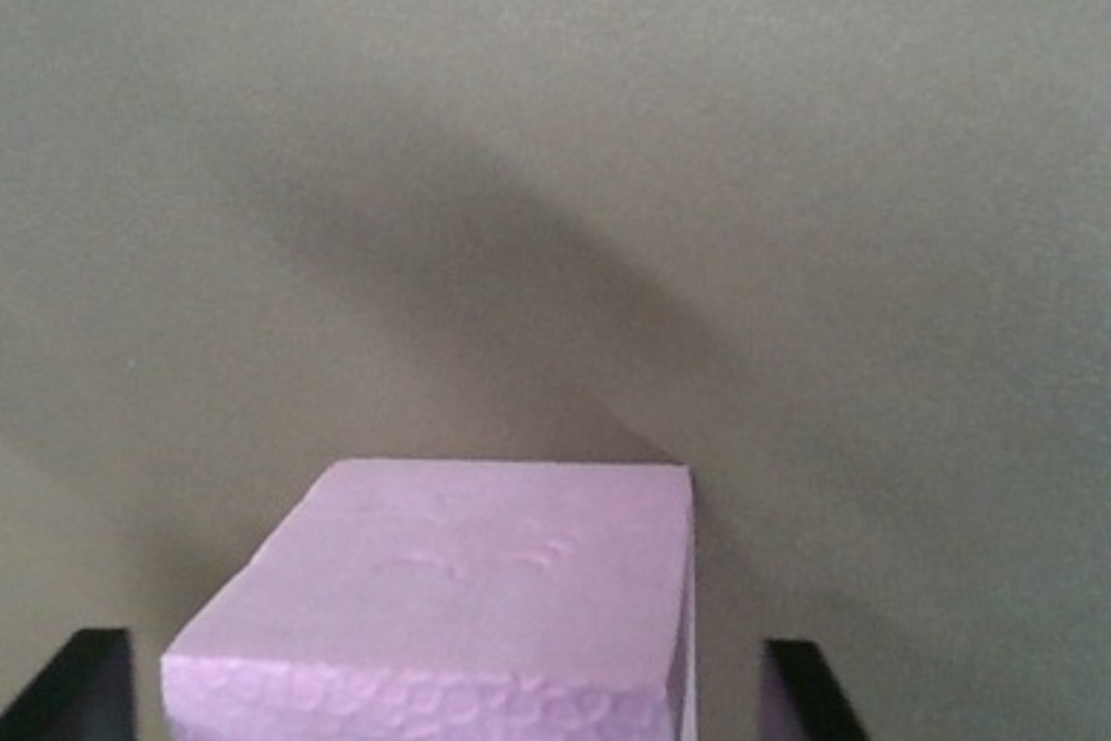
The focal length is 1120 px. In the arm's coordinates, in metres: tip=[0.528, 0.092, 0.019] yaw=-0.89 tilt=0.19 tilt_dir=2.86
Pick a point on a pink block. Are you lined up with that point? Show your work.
Pink block: pixel (452, 696)
Spot straight below the gripper: (447, 697)
Gap right in the image ~ 0.009 m
Gap up in the image ~ 0.026 m
Image right, in the arm's axes = (cos(yaw), sin(yaw)) = (cos(-0.89), sin(-0.89)) = (0.629, -0.777)
Image up, in the arm's axes = (-sin(yaw), cos(yaw)) = (0.777, 0.629)
Move = gap right * image right + gap up * image up = 0.009 * (0.629, -0.777) + 0.026 * (0.777, 0.629) = (0.026, 0.009) m
Goal = tip + move = (0.528, 0.092) + (0.026, 0.009) = (0.554, 0.101) m
Length of the move = sqrt(0.026**2 + 0.009**2) = 0.028 m
Lined up (within 0.02 m)? 0.028 >= 0.02, so no
